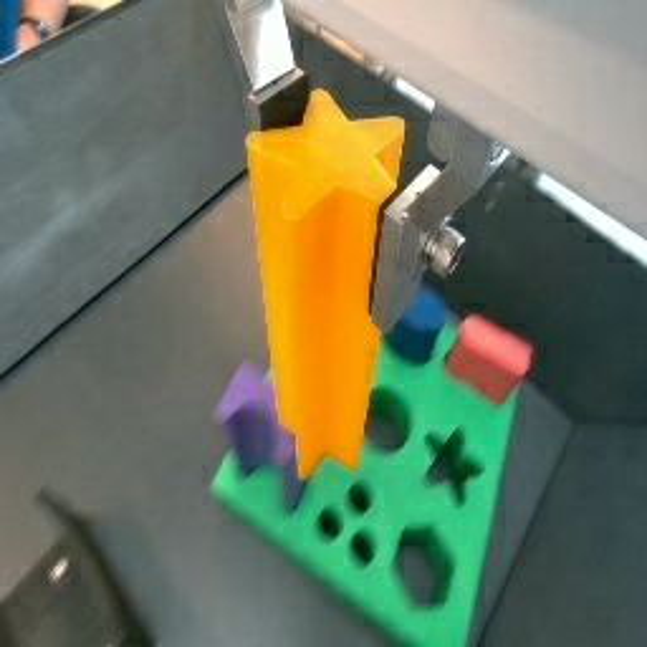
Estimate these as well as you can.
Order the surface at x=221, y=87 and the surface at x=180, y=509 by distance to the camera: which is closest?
the surface at x=180, y=509
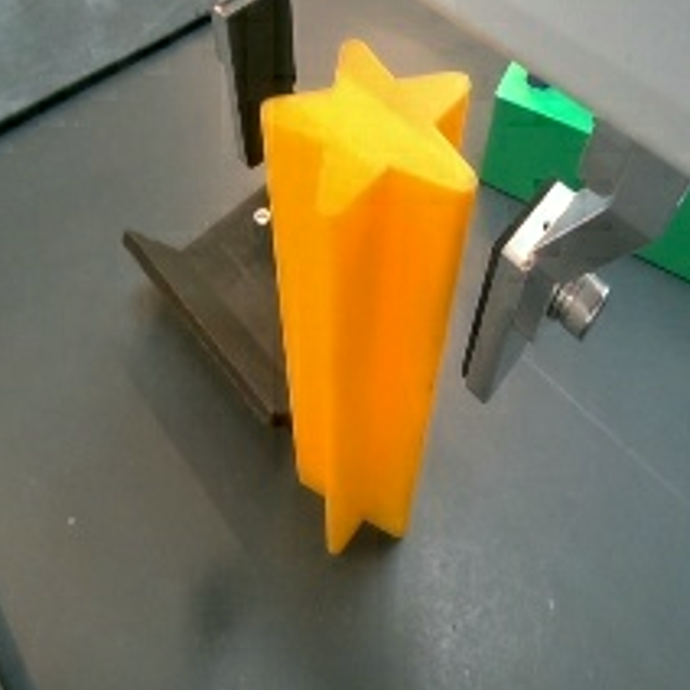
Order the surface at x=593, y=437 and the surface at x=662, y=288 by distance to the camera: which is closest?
the surface at x=593, y=437
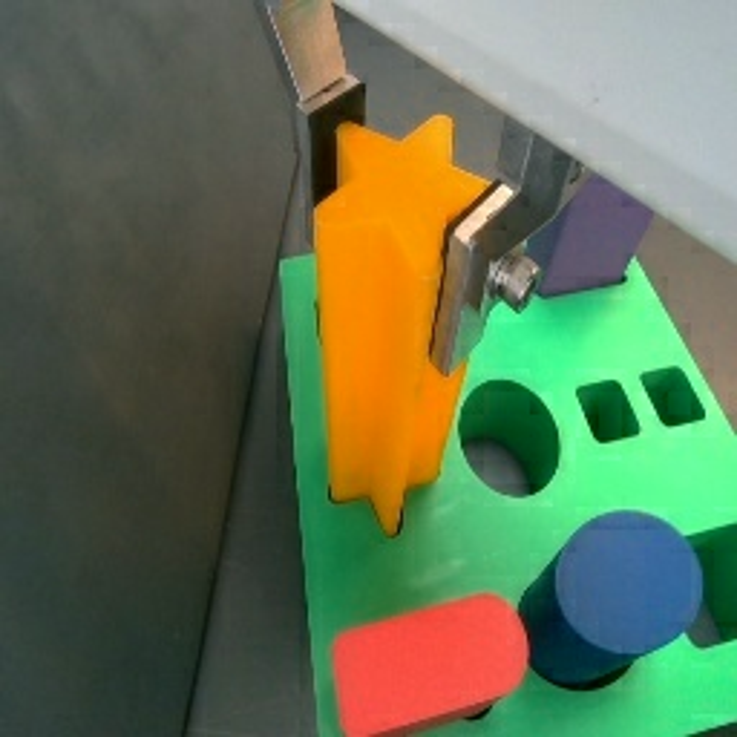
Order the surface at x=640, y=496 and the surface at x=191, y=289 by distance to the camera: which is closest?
the surface at x=640, y=496
